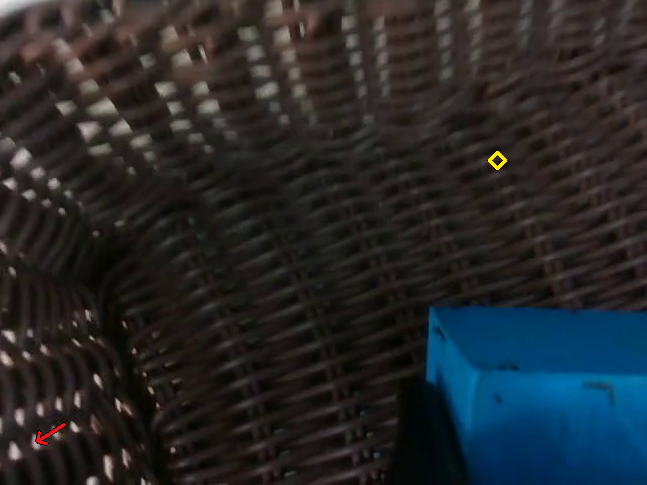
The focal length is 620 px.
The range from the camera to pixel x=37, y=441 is 135 millimeters.
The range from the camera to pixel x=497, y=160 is 181 millimeters.
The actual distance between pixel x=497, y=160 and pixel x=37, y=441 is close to 139 millimeters.
